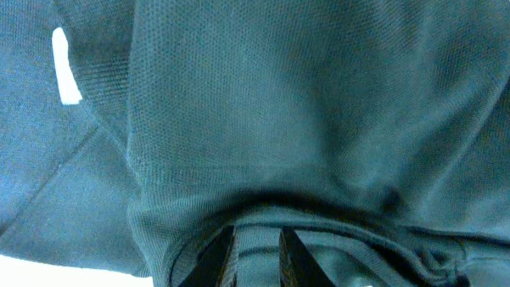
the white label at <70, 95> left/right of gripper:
left
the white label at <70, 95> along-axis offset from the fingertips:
3cm
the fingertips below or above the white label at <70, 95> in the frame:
below
